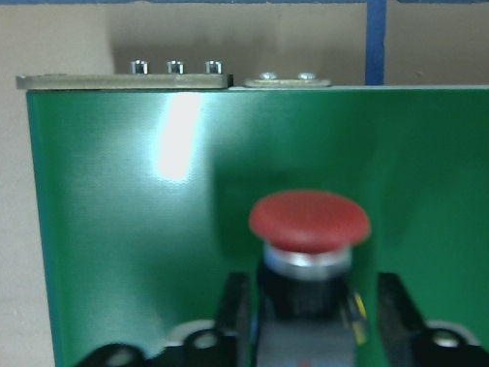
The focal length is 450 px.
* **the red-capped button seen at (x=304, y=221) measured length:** 4.0cm
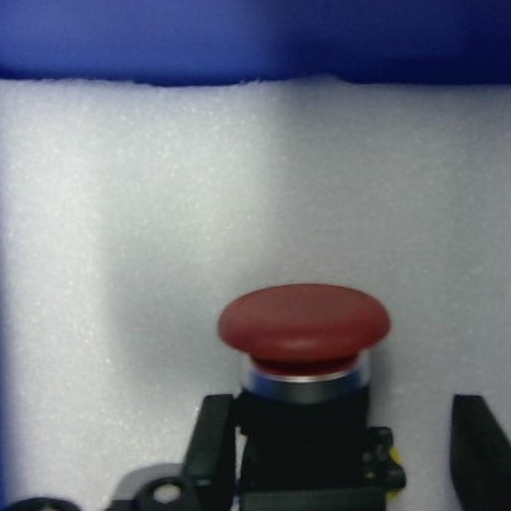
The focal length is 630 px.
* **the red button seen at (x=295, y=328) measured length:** 4.2cm
